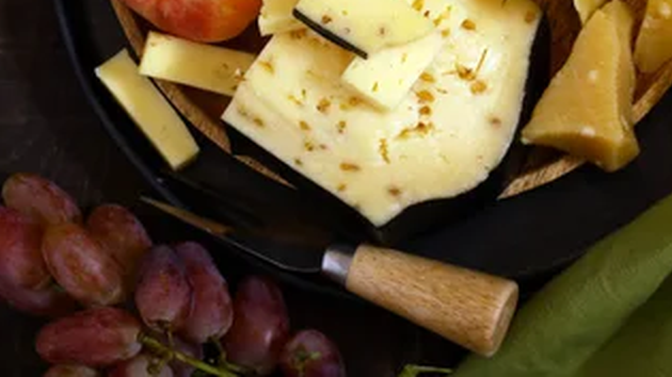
Measured along its longest side, the cheese knife at (387, 280) is about 0.128m.
To grasp the cheese knife at (387, 280), the gripper must open about 0.019m.
The estimated depth of the cheese knife at (387, 280) from the camera is 0.798m.
The black round plate lies at roughly 0.833m from the camera.
